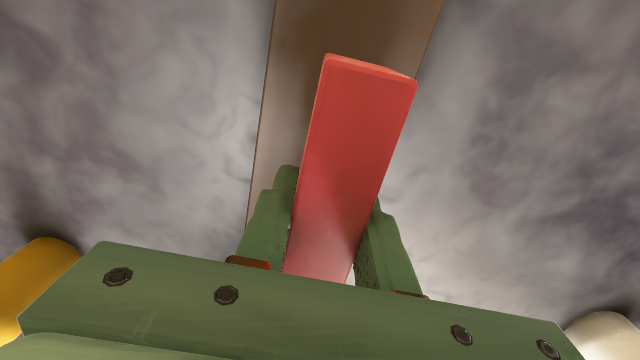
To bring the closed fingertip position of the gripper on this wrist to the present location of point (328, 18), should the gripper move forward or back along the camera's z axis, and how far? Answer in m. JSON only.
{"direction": "forward", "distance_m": 0.020}

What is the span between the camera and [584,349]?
0.288 metres

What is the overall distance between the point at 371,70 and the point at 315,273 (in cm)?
8.3

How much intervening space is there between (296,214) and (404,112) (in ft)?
0.174

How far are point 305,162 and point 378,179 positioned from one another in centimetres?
2.7

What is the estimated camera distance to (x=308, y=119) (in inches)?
7.96

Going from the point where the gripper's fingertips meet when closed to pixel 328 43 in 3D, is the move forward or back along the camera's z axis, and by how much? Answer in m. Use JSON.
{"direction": "forward", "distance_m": 0.027}

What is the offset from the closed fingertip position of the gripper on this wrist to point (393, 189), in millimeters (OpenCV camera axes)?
(60, 3, 84)

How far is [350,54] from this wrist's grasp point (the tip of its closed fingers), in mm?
93

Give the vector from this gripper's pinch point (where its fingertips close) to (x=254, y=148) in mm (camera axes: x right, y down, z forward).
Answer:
(-54, -30, 69)

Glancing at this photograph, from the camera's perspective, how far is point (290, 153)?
8.45 inches

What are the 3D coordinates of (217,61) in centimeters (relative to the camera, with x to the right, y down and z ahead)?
(-7.0, -8.1, 19.3)

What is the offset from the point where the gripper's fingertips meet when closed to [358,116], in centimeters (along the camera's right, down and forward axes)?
(1.0, -2.5, -6.2)

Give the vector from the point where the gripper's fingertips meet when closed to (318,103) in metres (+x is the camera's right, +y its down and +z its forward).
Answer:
(-0.003, -0.029, -0.064)

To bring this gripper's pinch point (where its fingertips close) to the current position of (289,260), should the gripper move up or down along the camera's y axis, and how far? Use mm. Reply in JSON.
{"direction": "down", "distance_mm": 29}

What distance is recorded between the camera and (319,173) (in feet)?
0.326

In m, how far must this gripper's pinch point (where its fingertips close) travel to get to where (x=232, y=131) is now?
0.103

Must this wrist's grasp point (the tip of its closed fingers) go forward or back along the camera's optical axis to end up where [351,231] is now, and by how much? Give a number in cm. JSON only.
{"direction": "back", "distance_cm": 4.2}

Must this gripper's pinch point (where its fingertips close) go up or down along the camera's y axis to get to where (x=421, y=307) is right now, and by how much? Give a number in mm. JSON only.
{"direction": "down", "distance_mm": 25}

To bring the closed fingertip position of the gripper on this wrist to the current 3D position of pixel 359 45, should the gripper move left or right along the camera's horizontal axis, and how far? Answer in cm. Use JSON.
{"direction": "right", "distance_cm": 2.3}
